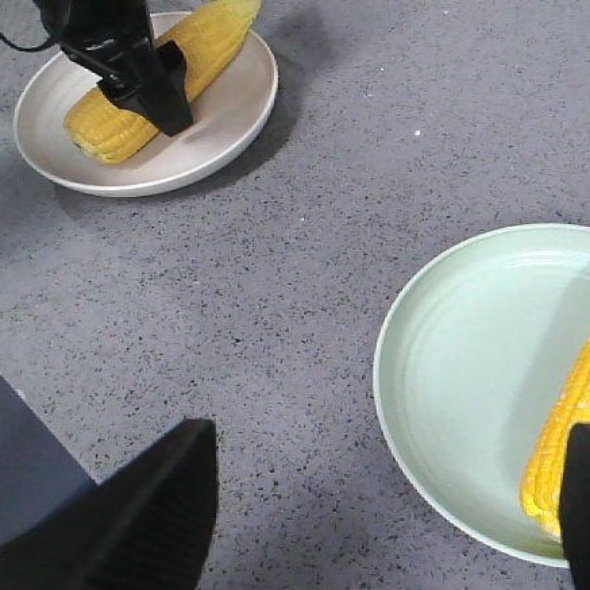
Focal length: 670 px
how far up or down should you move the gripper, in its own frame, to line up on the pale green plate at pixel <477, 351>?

For the arm to point straight at the pale green plate at pixel <477, 351>, its up/down shift in the end effector's frame is 9.0 centimetres down.

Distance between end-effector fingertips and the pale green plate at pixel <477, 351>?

Distance from the claw tips to the pale green plate at pixel <477, 351> is estimated at 25.9 centimetres.

